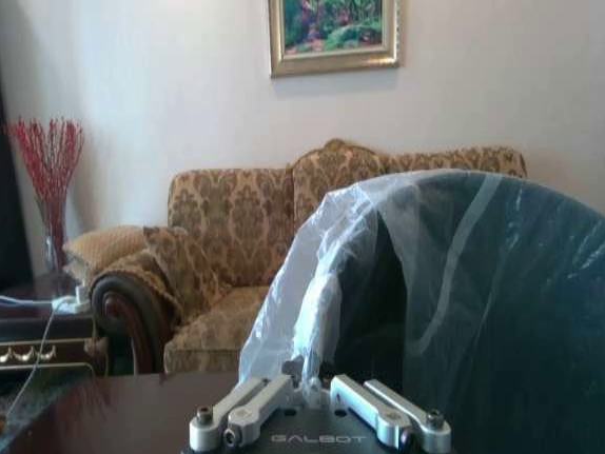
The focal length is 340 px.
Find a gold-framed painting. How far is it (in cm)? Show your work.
Position in the image: (317, 36)
Edge pixels: (270, 38), (398, 38)
Size in the image = 398 - 270 = 128 px
Real size ≈ 79.5 cm
Distance = focal length · real size / size in the image = 340 · 79.5 / 128 = 211.2 cm
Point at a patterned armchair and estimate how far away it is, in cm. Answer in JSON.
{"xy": [178, 300], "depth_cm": 155.8}
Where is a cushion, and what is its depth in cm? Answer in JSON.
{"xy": [235, 211], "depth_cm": 199.0}
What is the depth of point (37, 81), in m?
2.279
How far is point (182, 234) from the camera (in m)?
1.704
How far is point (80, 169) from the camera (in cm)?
234.1
